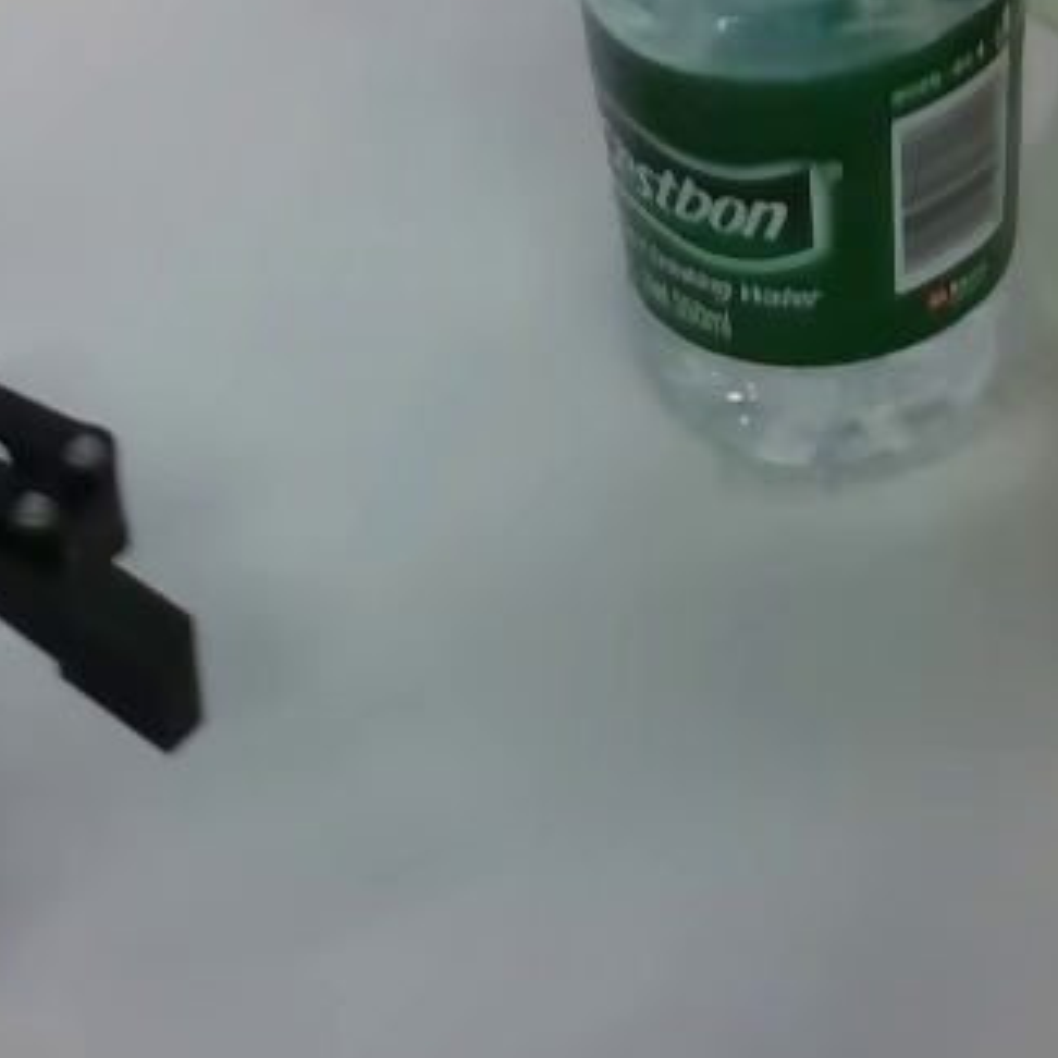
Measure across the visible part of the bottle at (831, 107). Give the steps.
True span ≈ 5.6 cm
Opposite edges: (599, 107), (1020, 107)
Apparent span = 1020 - 599 = 421 px
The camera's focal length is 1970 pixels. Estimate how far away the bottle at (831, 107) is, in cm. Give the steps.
Depth = focal length * true span / apparent span = 1970 * 5.6 / 421 = 26.2 cm
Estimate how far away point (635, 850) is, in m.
0.272
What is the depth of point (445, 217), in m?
0.364
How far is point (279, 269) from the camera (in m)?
0.362
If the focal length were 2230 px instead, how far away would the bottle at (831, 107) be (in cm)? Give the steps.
Depth = focal length * true span / apparent span = 2230 * 5.6 / 421 = 29.7 cm
